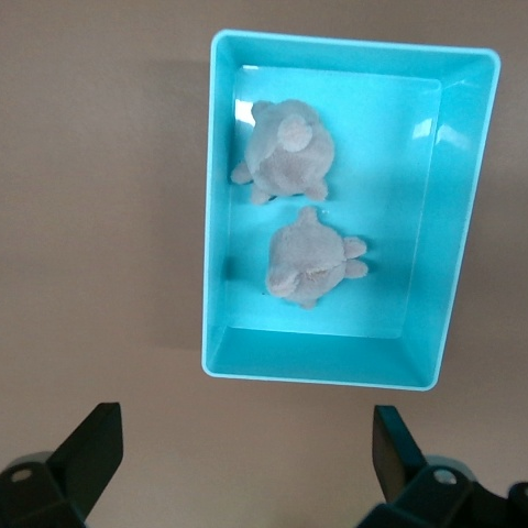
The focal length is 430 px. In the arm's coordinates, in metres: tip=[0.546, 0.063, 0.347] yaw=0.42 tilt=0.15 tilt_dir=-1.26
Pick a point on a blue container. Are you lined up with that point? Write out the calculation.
Blue container: pixel (404, 109)
Going straight down, the gripper lands at: (268, 264)
Gap right in the picture ~ 0.148 m
Gap up in the picture ~ 0.156 m
Picture right, in the arm's axes = (cos(yaw), sin(yaw)) = (cos(0.42), sin(0.42)) = (0.913, 0.408)
Picture up, in the arm's axes = (-sin(yaw), cos(yaw)) = (-0.408, 0.913)
Move = gap right * picture right + gap up * picture up = 0.148 * (0.913, 0.408) + 0.156 * (-0.408, 0.913) = (0.071, 0.203) m
Goal = tip + move = (0.546, 0.063) + (0.071, 0.203) = (0.617, 0.266) m
Distance to move = sqrt(0.071**2 + 0.203**2) = 0.215 m
Lined up (within 0.02 m)? 0.215 >= 0.02, so no
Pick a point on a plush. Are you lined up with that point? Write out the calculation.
Plush: pixel (288, 156)
Going straight down, the gripper lands at: (268, 264)
Gap right in the picture ~ 0.021 m
Gap up in the picture ~ 0.107 m
Picture right, in the arm's axes = (cos(yaw), sin(yaw)) = (cos(0.42), sin(0.42)) = (0.913, 0.408)
Picture up, in the arm's axes = (-sin(yaw), cos(yaw)) = (-0.408, 0.913)
Move = gap right * picture right + gap up * picture up = 0.021 * (0.913, 0.408) + 0.107 * (-0.408, 0.913) = (-0.024, 0.106) m
Goal = tip + move = (0.546, 0.063) + (-0.024, 0.106) = (0.522, 0.169) m
Distance to move = sqrt((-0.024)**2 + 0.106**2) = 0.109 m
Lined up (within 0.02 m)? 0.109 >= 0.02, so no
